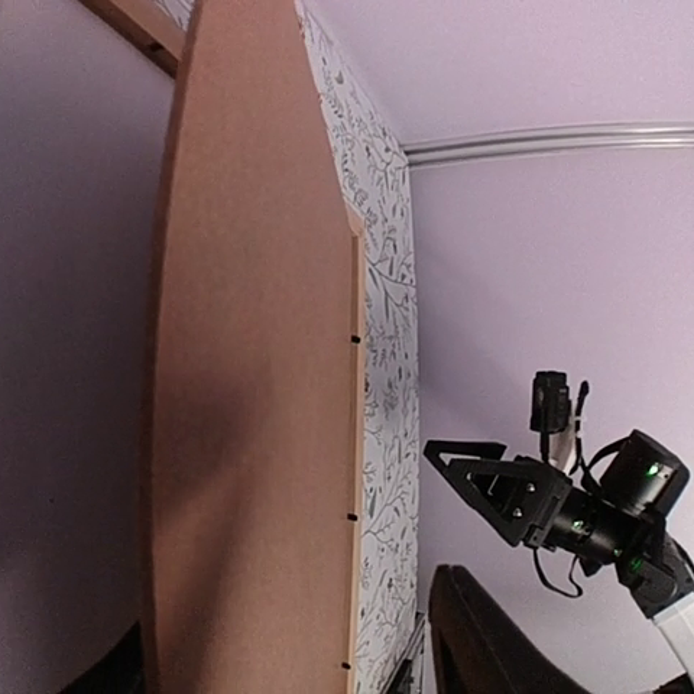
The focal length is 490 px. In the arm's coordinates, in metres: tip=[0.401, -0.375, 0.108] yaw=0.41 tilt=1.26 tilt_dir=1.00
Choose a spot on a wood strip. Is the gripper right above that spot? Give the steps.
Wood strip: at (140, 20)
Going straight down, the gripper lands at: (24, 516)
Offset right in the picture ≈ 0.018 m
Offset up in the picture ≈ 0.190 m
Picture right, in the arm's axes = (cos(yaw), sin(yaw)) = (cos(0.41), sin(0.41)) = (0.917, 0.399)
Picture up, in the arm's axes = (-sin(yaw), cos(yaw)) = (-0.399, 0.917)
Move = offset right × picture right + offset up × picture up = 0.018 × (0.917, 0.399) + 0.190 × (-0.399, 0.917) = (-0.059, 0.181) m
Target = tip + move = (0.401, -0.375) + (-0.059, 0.181) = (0.342, -0.194) m
Distance to move = √((-0.059)² + 0.181²) = 0.190 m
Lined up (within 0.02 m)? 0.190 ≥ 0.02, so no
